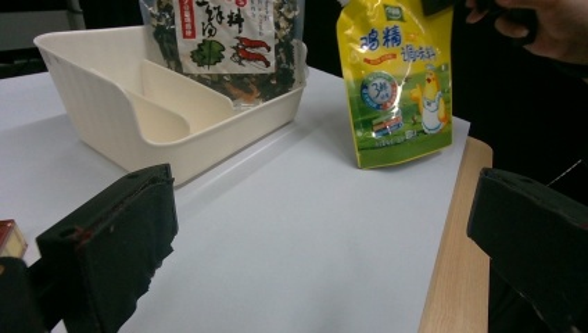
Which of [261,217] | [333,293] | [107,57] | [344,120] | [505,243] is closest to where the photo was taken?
[505,243]

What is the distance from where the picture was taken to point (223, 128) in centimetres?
26.0

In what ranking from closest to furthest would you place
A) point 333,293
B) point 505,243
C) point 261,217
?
1. point 505,243
2. point 333,293
3. point 261,217

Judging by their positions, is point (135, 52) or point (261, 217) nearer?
point (261, 217)

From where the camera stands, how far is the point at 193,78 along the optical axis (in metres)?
0.321

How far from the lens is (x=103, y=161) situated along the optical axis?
26.6 cm

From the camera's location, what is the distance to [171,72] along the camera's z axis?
29.4cm

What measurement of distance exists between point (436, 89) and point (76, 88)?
1.104 feet

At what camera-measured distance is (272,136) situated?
0.351m

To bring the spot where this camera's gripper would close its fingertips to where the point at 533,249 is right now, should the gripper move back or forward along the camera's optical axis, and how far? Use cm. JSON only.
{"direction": "back", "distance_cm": 4.9}

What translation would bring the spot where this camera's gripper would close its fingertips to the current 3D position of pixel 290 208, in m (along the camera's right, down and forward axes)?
(-0.013, 0.029, 0.146)

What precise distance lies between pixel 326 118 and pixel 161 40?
21.9 centimetres

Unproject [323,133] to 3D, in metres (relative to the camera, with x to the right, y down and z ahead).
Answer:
(0.037, -0.041, 0.379)

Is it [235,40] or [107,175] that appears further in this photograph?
[235,40]

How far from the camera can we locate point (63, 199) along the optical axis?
226mm

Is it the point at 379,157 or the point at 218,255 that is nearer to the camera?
the point at 218,255

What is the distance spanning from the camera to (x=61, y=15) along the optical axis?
1.417 metres

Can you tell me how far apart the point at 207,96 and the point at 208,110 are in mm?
13

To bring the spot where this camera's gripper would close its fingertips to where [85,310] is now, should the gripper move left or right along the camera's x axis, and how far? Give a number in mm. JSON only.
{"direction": "left", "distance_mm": 51}

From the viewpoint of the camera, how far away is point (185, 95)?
0.965ft

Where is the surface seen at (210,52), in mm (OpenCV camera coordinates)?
(-87, -119, 311)

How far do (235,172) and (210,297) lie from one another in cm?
12.7

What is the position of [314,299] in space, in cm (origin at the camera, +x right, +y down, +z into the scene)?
(1.3, 8.6, 19.5)

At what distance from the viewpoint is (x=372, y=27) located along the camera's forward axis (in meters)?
0.310

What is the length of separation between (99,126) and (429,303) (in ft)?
0.933

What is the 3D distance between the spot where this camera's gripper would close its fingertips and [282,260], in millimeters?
119
